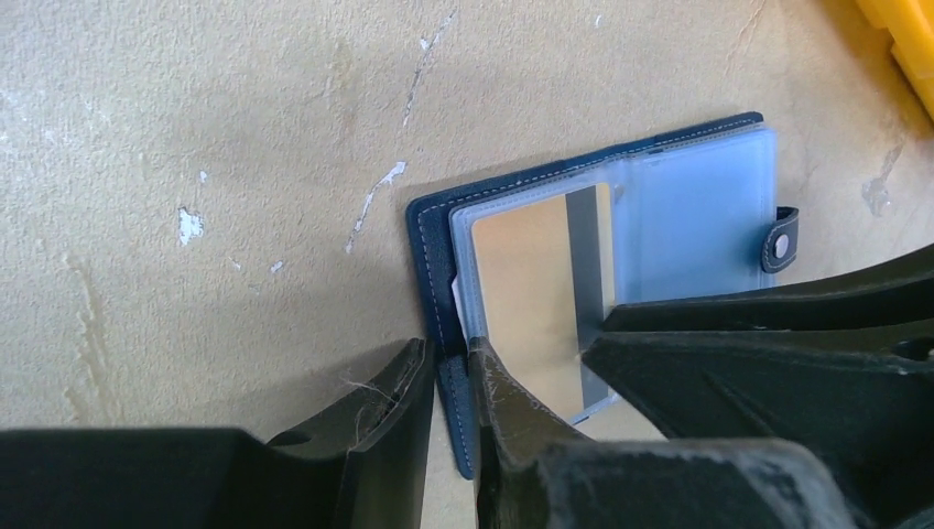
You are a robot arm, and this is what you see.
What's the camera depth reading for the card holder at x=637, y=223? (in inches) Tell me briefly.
Looks like 7.0 inches.
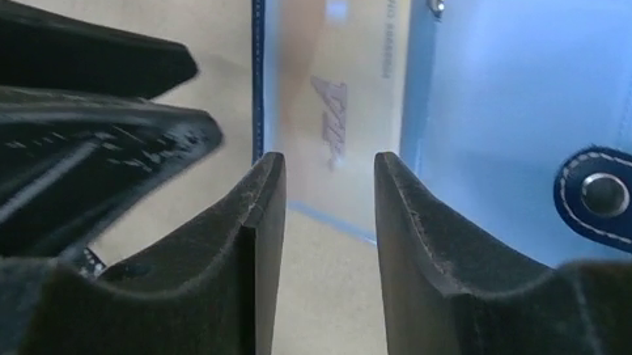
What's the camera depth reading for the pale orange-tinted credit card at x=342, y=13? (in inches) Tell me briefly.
Looks like 7.3 inches.
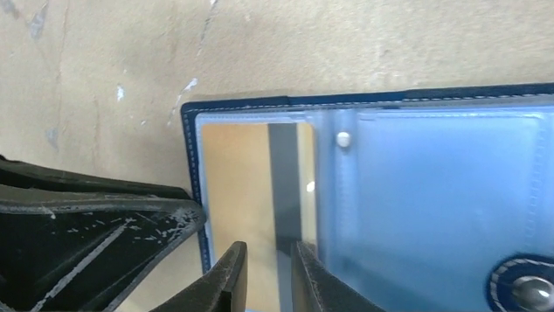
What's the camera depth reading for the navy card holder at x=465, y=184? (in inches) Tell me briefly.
Looks like 4.6 inches.
